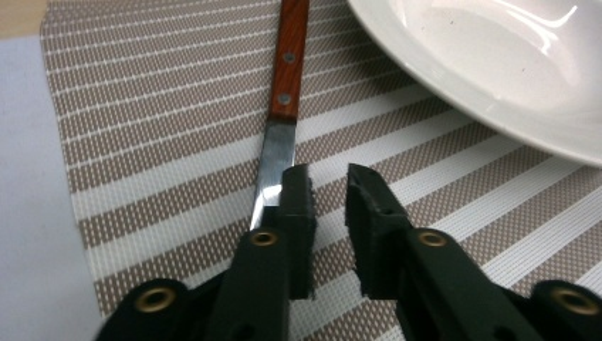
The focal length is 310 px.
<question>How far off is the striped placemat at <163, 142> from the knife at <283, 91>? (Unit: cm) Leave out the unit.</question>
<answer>5.6</answer>
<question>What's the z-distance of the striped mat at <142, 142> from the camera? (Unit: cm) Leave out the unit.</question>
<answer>12.5</answer>
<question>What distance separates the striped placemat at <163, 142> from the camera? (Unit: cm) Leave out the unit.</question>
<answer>12.7</answer>
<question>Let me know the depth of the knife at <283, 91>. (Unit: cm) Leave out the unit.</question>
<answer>14.0</answer>
